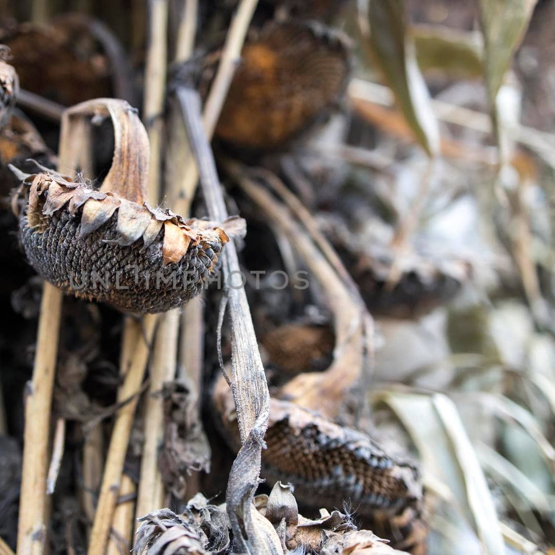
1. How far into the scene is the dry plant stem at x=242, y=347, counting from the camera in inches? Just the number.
20.9
